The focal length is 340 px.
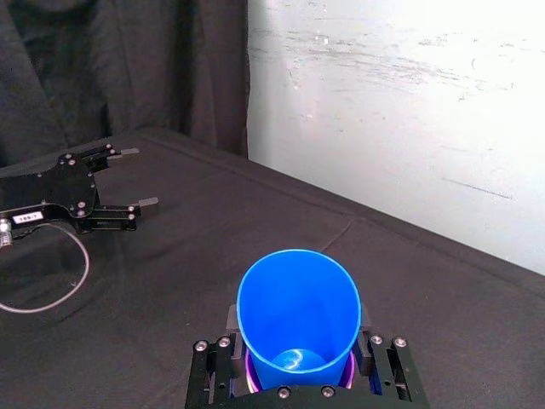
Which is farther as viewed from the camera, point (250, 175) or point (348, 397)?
point (250, 175)

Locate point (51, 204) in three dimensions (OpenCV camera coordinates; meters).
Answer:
(-0.201, -0.005, 0.298)

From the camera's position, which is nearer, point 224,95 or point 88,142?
point 88,142

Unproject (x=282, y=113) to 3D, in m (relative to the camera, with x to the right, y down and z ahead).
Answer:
(0.018, -0.257, 0.898)

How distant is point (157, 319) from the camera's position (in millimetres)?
335

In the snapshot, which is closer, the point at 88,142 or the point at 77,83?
the point at 77,83

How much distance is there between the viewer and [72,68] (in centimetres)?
66.2

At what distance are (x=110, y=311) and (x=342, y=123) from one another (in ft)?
2.049

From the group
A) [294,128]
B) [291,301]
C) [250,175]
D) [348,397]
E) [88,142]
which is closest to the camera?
[348,397]

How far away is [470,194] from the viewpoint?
642 mm

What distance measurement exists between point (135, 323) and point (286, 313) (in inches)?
8.22

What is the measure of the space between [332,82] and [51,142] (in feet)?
1.999

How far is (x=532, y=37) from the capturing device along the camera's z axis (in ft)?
1.618

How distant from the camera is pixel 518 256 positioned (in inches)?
24.68

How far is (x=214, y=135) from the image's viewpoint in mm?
897

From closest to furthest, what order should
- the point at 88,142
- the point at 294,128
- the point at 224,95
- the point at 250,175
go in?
the point at 250,175
the point at 88,142
the point at 224,95
the point at 294,128

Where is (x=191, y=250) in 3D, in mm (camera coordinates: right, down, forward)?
(-107, 51, 424)

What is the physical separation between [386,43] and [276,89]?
0.318 meters

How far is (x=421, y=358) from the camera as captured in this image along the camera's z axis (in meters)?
0.296

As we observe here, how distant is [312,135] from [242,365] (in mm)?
757

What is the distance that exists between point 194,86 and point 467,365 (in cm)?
79.1

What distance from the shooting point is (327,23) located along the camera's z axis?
2.318 ft

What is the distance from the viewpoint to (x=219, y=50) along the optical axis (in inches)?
30.41
